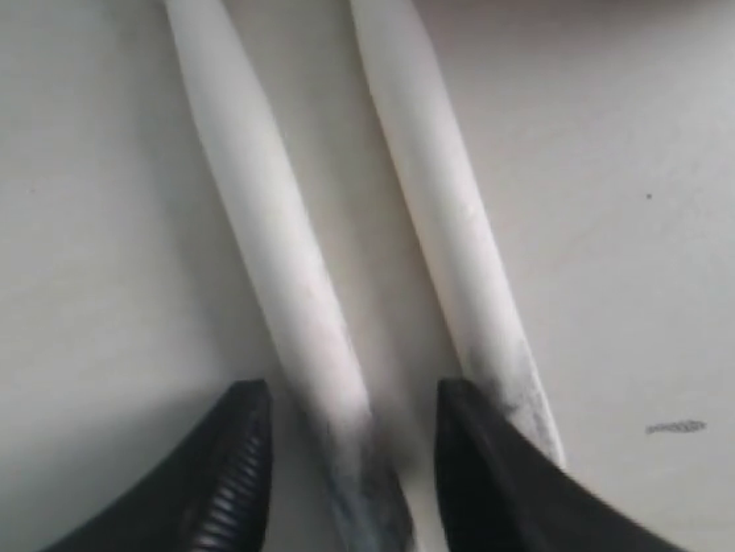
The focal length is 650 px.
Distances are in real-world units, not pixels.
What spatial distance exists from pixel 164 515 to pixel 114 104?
2.76 inches

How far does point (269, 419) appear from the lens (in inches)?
4.55

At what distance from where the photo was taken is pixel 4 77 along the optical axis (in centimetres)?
10.7

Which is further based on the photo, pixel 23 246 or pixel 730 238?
pixel 730 238

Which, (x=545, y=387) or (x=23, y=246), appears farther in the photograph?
(x=545, y=387)

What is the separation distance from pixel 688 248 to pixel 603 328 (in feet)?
0.077

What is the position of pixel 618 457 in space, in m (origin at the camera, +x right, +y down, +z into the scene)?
(0.050, 0.036, 0.134)

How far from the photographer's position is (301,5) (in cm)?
11.5

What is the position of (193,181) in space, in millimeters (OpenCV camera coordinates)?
(-31, -17, 114)

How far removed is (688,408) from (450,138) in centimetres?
7.4

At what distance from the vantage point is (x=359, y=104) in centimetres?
11.9

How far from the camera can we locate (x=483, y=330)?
0.405ft

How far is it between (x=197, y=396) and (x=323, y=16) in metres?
0.072

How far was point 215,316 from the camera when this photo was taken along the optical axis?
11.7 centimetres

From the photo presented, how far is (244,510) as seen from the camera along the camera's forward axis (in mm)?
98

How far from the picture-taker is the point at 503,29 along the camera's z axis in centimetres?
12.2

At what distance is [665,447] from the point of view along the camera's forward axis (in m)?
0.136

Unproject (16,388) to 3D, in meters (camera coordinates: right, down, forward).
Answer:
(-0.060, 0.019, 0.111)

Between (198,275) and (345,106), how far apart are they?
0.041 m

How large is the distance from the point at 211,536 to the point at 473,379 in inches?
2.41
